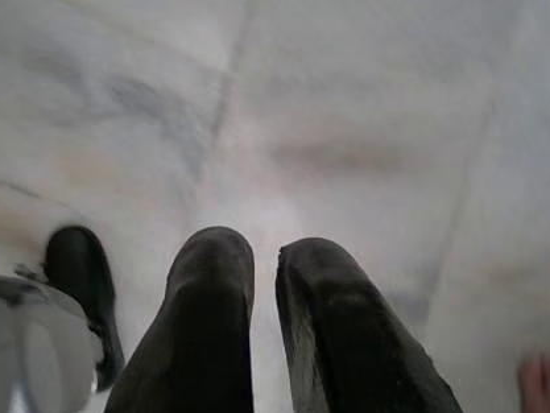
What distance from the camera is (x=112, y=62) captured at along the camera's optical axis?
0.608 meters

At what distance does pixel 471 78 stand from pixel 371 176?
176 mm

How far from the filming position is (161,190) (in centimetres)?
62.5

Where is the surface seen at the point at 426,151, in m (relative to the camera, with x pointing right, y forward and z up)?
(0.187, 0.680, 0.068)

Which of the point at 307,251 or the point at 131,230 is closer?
the point at 307,251

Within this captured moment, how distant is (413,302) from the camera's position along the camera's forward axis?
27.03 inches

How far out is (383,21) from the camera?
0.663 m

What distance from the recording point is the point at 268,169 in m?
0.647

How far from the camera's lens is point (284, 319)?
0.091m

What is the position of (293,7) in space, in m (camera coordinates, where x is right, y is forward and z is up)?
(0.020, 0.643, 0.236)

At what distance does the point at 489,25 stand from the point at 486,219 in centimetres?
24.2

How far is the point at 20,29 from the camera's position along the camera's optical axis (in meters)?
0.587

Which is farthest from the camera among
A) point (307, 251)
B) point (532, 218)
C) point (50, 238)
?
point (532, 218)

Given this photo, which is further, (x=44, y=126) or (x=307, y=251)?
(x=44, y=126)

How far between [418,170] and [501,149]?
0.372 ft

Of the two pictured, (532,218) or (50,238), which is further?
(532,218)

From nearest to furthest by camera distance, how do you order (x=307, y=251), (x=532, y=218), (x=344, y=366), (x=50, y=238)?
(x=344, y=366), (x=307, y=251), (x=50, y=238), (x=532, y=218)

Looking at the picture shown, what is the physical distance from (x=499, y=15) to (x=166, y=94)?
42.6 cm

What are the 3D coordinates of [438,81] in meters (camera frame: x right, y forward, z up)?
(0.200, 0.679, 0.154)

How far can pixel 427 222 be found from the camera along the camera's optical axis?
68.4 centimetres

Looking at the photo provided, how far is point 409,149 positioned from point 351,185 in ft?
0.281

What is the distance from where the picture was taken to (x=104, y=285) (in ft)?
1.960

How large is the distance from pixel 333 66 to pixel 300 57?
0.042 m
